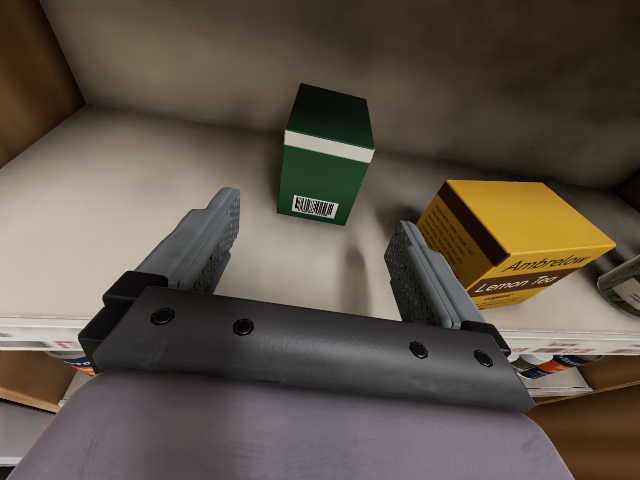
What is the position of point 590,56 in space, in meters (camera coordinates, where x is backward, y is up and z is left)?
(-0.259, 0.186, -0.274)

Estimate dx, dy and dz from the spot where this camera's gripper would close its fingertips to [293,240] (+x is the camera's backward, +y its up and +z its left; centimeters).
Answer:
(-4.8, -0.9, 2.0)

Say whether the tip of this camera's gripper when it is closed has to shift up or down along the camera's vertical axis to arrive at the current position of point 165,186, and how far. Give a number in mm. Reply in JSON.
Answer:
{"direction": "up", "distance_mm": 35}

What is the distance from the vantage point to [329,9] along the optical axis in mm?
221

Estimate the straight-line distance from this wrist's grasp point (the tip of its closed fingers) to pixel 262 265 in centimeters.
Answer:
5.4

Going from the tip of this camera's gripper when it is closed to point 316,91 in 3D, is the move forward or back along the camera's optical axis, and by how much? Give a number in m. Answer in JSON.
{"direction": "forward", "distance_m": 0.060}

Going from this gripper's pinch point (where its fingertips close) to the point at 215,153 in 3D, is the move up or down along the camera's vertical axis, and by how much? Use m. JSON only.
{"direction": "up", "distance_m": 0.077}

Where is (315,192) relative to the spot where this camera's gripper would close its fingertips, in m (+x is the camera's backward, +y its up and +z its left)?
(-0.043, 0.028, 0.002)

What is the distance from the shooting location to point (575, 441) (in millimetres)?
438

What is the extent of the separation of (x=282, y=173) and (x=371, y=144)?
6.5cm

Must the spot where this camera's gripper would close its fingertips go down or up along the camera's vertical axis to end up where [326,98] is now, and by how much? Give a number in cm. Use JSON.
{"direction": "up", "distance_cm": 10.6}

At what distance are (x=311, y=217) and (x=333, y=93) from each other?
108 mm

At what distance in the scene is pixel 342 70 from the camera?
0.257 meters

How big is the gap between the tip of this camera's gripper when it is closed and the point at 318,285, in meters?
0.048

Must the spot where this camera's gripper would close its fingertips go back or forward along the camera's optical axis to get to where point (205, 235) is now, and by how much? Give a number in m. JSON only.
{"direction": "back", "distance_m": 0.053}

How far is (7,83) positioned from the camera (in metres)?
0.189

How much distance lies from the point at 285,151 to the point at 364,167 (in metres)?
0.055

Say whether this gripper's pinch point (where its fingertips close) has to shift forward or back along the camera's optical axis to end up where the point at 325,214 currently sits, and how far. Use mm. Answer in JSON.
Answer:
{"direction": "forward", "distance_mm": 60}

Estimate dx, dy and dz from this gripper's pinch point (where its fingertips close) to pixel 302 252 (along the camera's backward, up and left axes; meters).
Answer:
(-0.042, -0.018, 0.012)

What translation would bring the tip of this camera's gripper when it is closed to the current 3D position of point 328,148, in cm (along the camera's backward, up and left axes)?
(-1.6, 5.2, -0.7)
